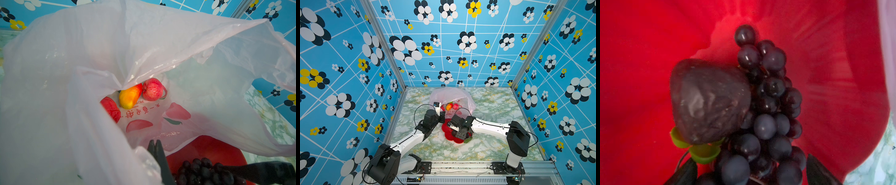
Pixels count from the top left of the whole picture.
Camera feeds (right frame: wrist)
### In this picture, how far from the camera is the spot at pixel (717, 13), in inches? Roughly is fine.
4 inches

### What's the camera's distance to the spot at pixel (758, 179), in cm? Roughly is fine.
11 centimetres

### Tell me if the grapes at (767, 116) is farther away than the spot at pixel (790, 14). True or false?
false

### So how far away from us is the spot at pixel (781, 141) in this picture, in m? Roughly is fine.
0.10 metres

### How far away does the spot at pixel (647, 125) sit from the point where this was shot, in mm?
102 millimetres

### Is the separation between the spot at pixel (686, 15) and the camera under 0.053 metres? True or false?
false

